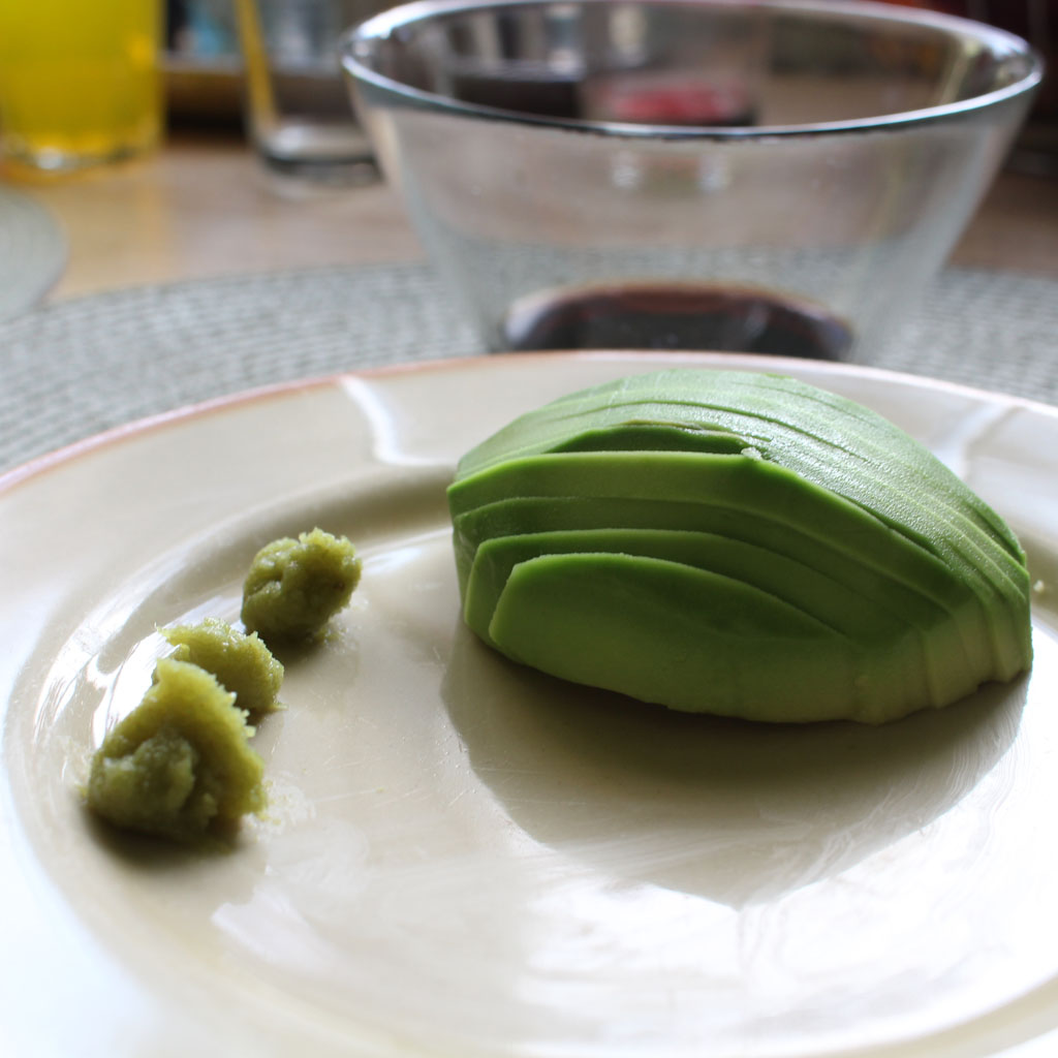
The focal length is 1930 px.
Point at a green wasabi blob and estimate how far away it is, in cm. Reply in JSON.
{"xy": [178, 759], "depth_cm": 26.0}
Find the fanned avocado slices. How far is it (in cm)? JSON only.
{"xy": [737, 553], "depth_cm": 28.7}
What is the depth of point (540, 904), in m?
0.258
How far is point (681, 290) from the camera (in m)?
0.428
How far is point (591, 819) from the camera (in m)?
0.273
